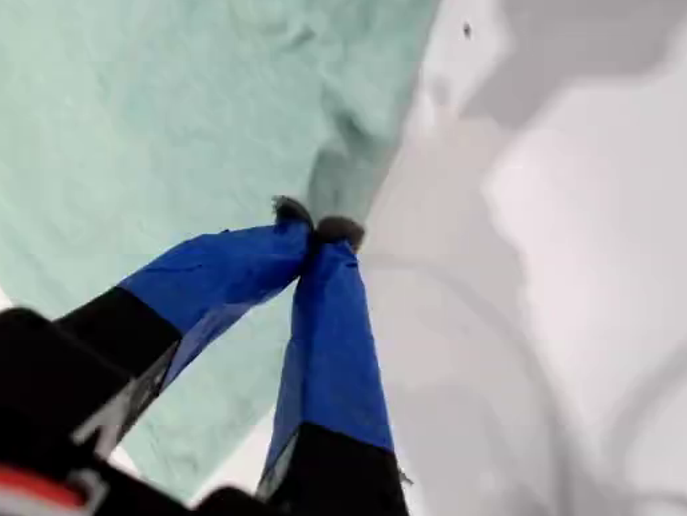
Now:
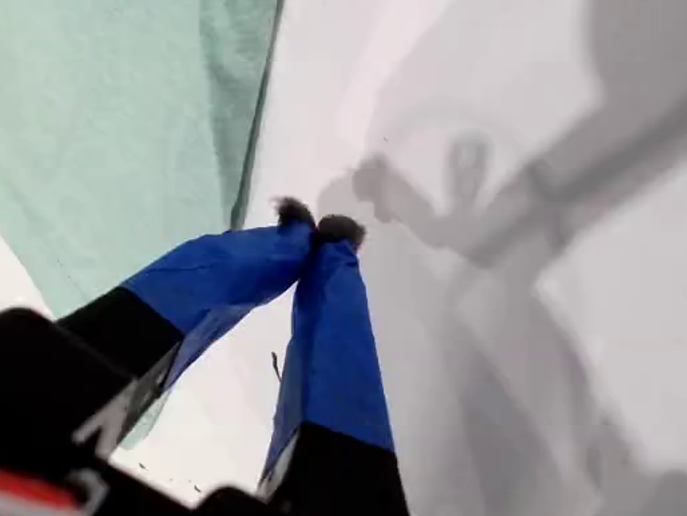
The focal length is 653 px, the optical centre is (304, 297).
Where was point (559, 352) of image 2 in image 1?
[631, 513]
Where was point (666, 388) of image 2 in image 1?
out of view
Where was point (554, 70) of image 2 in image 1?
[661, 318]
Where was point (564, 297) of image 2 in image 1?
[642, 475]
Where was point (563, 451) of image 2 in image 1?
out of view
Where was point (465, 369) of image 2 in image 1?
[545, 507]
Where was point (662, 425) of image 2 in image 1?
out of view
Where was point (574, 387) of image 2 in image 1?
out of view
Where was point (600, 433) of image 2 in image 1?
out of view
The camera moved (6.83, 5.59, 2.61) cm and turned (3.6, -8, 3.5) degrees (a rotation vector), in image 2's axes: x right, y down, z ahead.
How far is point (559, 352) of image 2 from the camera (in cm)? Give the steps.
In image 1: (631, 513)
Lens distortion: small
Without the rotation = (631, 513) rotated by (-3.6, 8, -3.5) degrees = (780, 555)
Disparity in x = 780 − 559 = 221 px
Pixels from centre = 780 − 304 = 476 px
Depth = (focal length × move right − pixels from centre × move ahead) ÷ disparity = (653 × 6.83 − 476 × 2.61) ÷ 221 = (4459.99 − 1242.36) ÷ 221 = 3217.63 ÷ 221 = 14.6 cm
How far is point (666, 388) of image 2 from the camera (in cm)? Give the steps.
In image 1: out of view, so can't triangulate
Depth ≈ 13.3 cm
